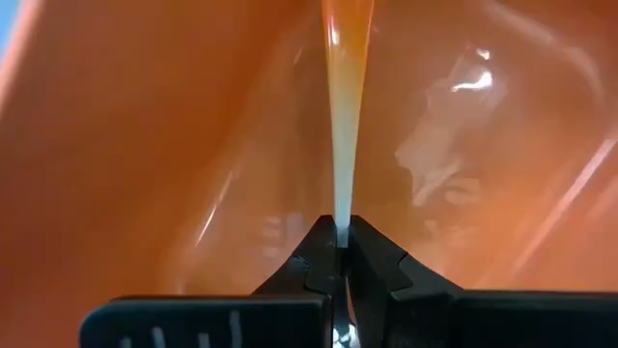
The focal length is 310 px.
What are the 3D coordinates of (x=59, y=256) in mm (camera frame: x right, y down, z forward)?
(-63, 20, 78)

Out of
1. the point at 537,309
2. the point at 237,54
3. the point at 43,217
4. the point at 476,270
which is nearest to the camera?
the point at 537,309

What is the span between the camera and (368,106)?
0.114 metres

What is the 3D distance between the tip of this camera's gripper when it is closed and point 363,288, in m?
0.036

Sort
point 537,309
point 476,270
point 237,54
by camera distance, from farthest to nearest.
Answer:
point 476,270
point 237,54
point 537,309

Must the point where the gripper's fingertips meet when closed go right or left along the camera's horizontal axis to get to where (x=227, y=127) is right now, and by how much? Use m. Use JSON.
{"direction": "left", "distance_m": 0.040}

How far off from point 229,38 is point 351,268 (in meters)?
0.073

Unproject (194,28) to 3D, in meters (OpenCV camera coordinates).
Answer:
(-0.029, -0.036, 0.076)

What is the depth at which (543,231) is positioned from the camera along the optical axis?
0.112 m

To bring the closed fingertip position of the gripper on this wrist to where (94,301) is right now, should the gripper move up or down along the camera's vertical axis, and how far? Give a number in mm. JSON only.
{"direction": "down", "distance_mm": 21}

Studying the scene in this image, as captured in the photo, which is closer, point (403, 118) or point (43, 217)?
point (43, 217)

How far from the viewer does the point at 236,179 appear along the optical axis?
0.399 ft

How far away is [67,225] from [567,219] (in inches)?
6.13

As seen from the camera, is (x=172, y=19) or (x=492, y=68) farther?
(x=492, y=68)

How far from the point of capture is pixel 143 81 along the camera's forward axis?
7.2 cm

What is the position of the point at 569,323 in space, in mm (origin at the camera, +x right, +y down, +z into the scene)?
(30, 17, 36)

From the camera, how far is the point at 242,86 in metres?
0.109

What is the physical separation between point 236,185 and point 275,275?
0.207 ft

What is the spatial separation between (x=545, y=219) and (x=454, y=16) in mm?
79

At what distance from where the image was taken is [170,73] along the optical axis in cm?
7.8

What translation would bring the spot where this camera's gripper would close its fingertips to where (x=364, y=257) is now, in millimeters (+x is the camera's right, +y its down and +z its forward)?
(2, 0, -36)

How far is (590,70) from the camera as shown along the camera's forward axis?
0.104 meters

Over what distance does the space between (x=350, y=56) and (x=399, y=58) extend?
20 millimetres

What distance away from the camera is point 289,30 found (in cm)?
11.0

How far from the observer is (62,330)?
93 mm

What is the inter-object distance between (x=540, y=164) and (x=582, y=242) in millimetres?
33
